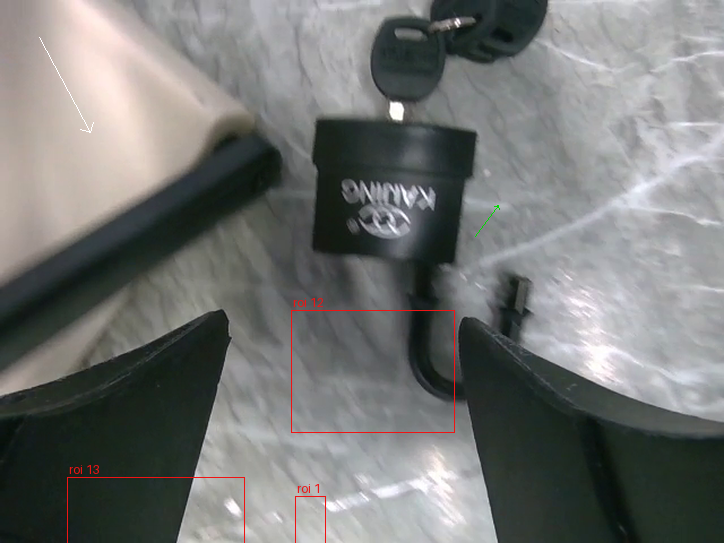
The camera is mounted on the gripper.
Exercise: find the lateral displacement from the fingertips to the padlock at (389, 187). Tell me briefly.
Estimate: 0.6 in right.

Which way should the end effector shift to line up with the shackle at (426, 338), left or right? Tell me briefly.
Going by the photo, right.

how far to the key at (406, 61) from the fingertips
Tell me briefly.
Around 3.7 in to the key at (406, 61).

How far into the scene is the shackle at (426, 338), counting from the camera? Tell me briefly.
6.8 in, roughly.

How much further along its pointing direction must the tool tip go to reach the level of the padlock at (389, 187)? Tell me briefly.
About 1.5 in, forward only.

